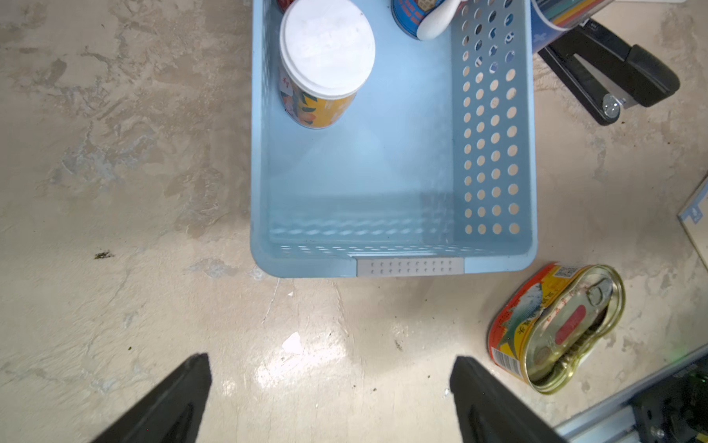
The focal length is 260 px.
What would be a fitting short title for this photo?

Basket and tin on a worn surface

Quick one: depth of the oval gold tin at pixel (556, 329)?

It's 270 mm away.

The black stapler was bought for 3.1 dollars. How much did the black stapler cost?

The black stapler cost 3.1 dollars.

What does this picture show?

A light blue plastic basket holding a few containers sits on a scuffed surface, with a black stapler and a dented tin nearby and dark gripper fingers at the bottom edge.

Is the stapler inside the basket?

No, the stapler is outside the basket.

